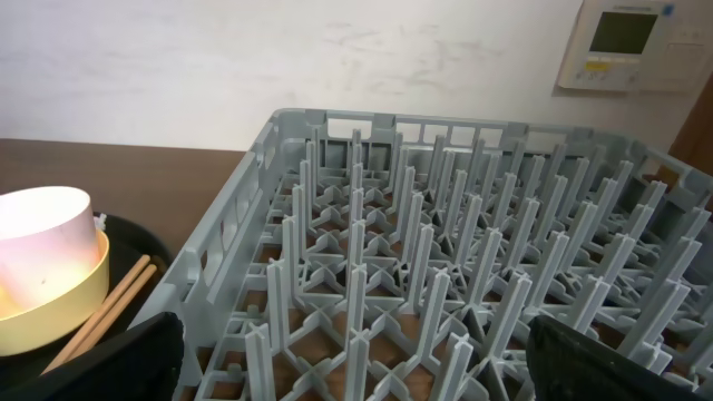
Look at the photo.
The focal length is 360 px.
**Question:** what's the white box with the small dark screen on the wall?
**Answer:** a wall-mounted control panel

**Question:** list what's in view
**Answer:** A grey dish rack with pegs, a pink and white cup or bowl in a yellow bowl, chopsticks on a dark tray or plate, a wall control panel, and two black gripper fingers.

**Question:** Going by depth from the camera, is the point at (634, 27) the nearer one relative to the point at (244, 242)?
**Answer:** Nope.

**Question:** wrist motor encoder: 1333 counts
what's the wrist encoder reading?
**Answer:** 1333 counts

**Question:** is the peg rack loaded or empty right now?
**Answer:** empty

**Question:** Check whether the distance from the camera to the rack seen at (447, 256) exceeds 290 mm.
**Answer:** Yep.

